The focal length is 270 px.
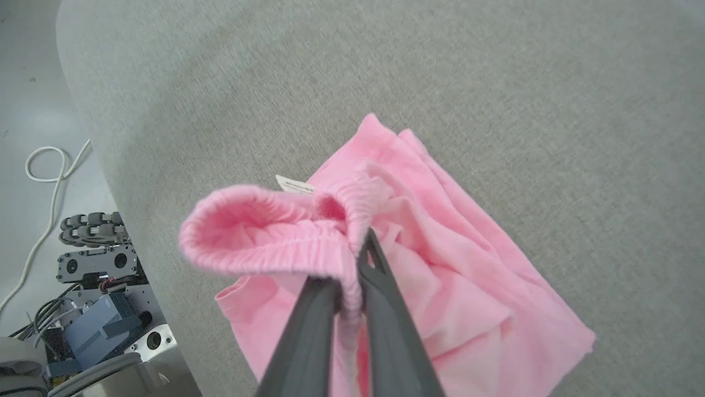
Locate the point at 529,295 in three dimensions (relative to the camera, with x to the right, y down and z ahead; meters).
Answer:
(0.097, 0.053, 0.146)

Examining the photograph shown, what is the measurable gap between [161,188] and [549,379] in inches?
11.63

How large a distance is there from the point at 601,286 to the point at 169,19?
39.8cm

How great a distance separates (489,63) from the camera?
19.0 centimetres

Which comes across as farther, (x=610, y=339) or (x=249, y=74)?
(x=249, y=74)

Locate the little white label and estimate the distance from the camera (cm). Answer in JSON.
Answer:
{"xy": [294, 185], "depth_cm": 19.2}

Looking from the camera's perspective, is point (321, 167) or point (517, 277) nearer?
point (517, 277)

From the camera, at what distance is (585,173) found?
16.6 cm

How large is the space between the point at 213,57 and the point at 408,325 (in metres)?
0.26

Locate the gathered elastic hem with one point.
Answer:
(248, 243)

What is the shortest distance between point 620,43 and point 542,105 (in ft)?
0.29

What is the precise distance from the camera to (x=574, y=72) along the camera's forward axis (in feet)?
0.60

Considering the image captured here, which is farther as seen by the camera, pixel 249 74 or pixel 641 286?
pixel 249 74

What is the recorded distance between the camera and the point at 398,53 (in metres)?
0.20

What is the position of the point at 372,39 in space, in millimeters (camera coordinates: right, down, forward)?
(16, -120, 205)

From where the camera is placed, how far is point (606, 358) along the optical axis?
0.14 meters

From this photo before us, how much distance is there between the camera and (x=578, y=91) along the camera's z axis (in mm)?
180

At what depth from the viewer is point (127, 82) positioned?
0.25m

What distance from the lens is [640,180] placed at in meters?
0.16
